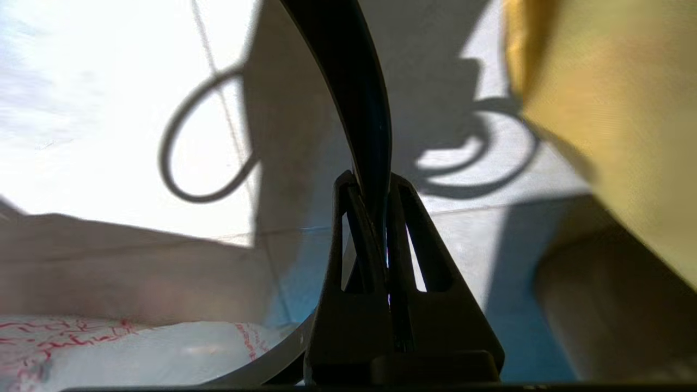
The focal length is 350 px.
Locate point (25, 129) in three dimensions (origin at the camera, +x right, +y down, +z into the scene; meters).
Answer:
(-0.182, -0.037, 0.195)

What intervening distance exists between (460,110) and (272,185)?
127mm

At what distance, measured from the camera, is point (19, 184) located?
23.6cm

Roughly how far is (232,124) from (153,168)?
0.195ft

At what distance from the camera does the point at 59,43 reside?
0.171m

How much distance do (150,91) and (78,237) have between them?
0.133m

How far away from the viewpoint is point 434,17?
18.1 centimetres

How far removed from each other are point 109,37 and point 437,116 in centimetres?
18.0

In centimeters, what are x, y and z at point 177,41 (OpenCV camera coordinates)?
(-8.7, -7.8, 17.6)

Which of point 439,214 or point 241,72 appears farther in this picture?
point 439,214

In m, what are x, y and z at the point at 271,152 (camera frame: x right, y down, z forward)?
(-0.048, -0.027, 0.216)

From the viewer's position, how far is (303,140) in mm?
213

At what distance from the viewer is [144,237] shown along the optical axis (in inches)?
9.70

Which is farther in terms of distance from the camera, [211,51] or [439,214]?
[439,214]

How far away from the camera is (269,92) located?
0.639 feet

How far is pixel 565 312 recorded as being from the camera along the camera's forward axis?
0.259 meters

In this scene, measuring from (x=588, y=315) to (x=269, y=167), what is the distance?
0.242 m

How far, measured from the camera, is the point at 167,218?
23.8 centimetres

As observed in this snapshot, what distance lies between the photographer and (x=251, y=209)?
0.781 ft

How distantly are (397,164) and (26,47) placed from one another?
207 mm

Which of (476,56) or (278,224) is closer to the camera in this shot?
(476,56)
